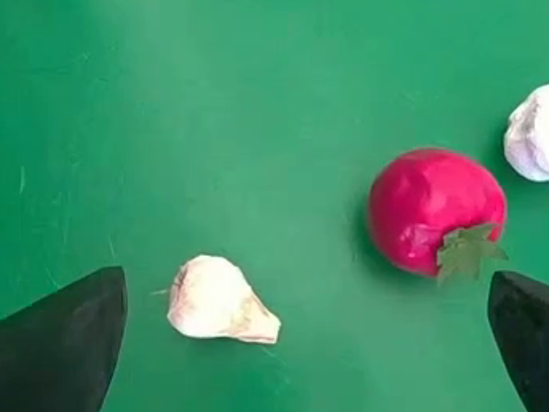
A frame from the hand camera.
- Which way, right or left, should the robot turn its wrist to bring the red fruit at pixel <438, 200> to the middle of the picture?
- right
- If this photo were printed across a two-page spread, which page would the red fruit at pixel <438, 200> be on, right or left?
- right
